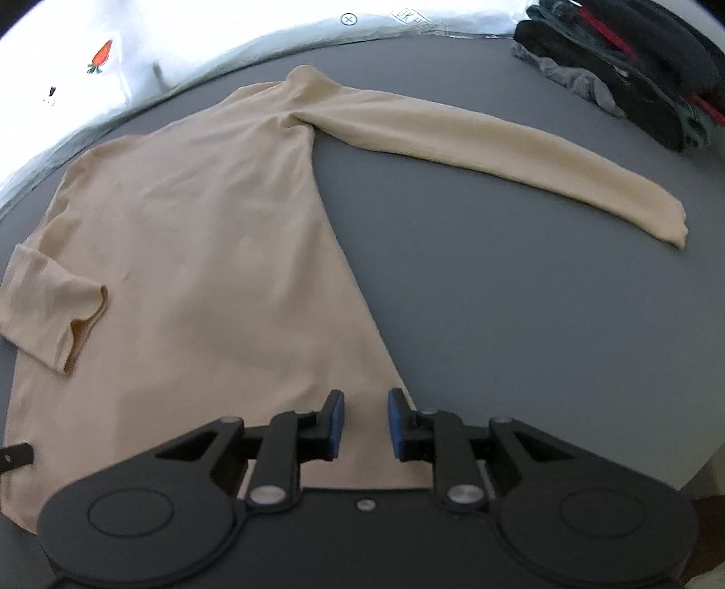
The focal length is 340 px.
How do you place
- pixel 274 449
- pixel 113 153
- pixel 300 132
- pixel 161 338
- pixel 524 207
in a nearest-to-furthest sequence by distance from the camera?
1. pixel 274 449
2. pixel 161 338
3. pixel 524 207
4. pixel 300 132
5. pixel 113 153

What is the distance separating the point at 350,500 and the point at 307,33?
67.0 centimetres

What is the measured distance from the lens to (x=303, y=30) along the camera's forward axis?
1.435 feet

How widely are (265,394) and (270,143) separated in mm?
230

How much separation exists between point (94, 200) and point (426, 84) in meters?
0.430

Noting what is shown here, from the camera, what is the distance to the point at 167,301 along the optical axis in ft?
0.649

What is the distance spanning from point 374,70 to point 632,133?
1.197 ft

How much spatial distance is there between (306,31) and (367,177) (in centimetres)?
45.4

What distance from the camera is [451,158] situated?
9.82 inches

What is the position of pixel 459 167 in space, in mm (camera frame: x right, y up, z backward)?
(72, 118, -252)

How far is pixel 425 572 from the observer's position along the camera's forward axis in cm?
3.8

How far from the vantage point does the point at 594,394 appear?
6.01 inches

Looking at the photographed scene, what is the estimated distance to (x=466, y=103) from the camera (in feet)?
1.038

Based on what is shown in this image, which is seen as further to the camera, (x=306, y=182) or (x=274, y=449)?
(x=306, y=182)

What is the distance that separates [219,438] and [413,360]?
0.378ft

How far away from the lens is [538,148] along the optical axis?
247mm

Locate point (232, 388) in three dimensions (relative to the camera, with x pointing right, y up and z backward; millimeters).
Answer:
(-75, -41, -169)

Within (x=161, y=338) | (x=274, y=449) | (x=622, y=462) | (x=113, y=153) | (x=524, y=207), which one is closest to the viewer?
(x=274, y=449)

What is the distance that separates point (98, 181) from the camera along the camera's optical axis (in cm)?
30.8

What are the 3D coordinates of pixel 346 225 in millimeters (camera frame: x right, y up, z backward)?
(-17, 60, -226)

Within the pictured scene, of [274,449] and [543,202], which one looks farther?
[543,202]

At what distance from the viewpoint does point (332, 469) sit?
0.457ft

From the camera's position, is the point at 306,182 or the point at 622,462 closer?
the point at 622,462
